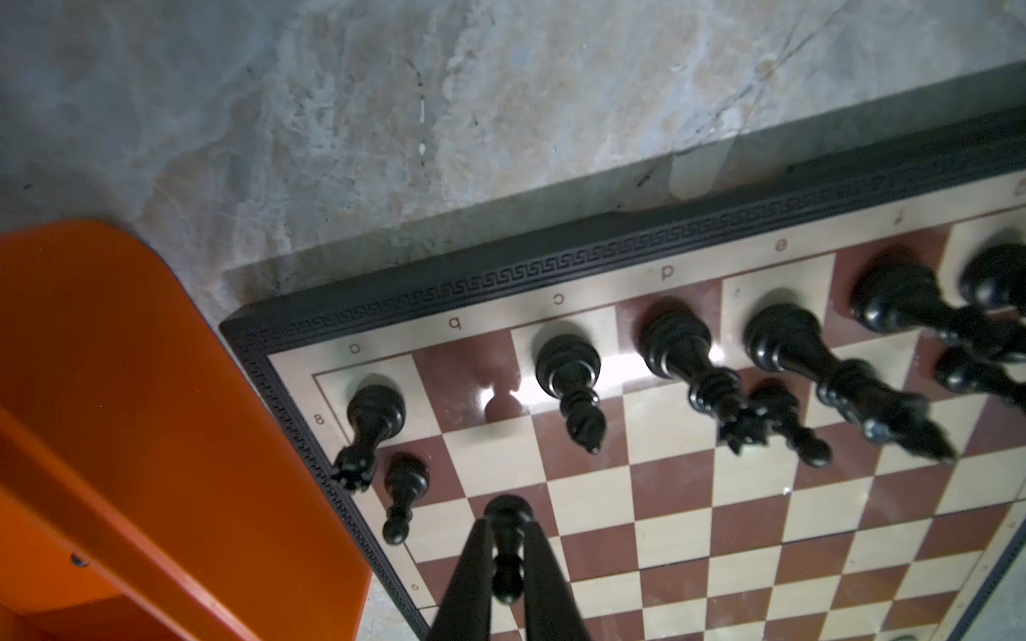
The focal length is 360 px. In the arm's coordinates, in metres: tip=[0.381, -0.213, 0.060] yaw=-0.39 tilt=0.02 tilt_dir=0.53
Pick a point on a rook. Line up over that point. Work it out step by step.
Rook: at (372, 422)
Spot straight below the gripper: (502, 507)
Error right in the image ~ -0.038 m
Error up in the image ~ 0.018 m
Image right, in the arm's axes = (cos(yaw), sin(yaw)) = (cos(-0.39), sin(-0.39)) = (0.925, -0.380)
Image up, in the arm's axes = (-sin(yaw), cos(yaw)) = (0.380, 0.925)
Move = error right * image right + error up * image up = -0.038 * (0.925, -0.380) + 0.018 * (0.380, 0.925) = (-0.028, 0.031) m
Goal = tip + move = (0.381, -0.213) + (-0.028, 0.031) = (0.353, -0.182) m
Length of the move = sqrt((-0.028)**2 + 0.031**2) = 0.042 m
Lined up to begin with (within 0.02 m)? 0.042 >= 0.02, so no
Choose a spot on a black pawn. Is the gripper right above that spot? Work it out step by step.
Black pawn: at (506, 546)
Spot straight below the gripper: (502, 507)
Error right in the image ~ 0.001 m
Error up in the image ~ -0.004 m
Image right, in the arm's axes = (cos(yaw), sin(yaw)) = (cos(-0.39), sin(-0.39)) = (0.925, -0.380)
Image up, in the arm's axes = (-sin(yaw), cos(yaw)) = (0.380, 0.925)
Move = error right * image right + error up * image up = 0.001 * (0.925, -0.380) + (-0.004) * (0.380, 0.925) = (-0.001, -0.004) m
Goal = tip + move = (0.381, -0.213) + (-0.001, -0.004) = (0.380, -0.217) m
Length of the move = sqrt((-0.001)**2 + (-0.004)**2) = 0.004 m
Lined up (within 0.02 m)? 0.004 < 0.02, so yes
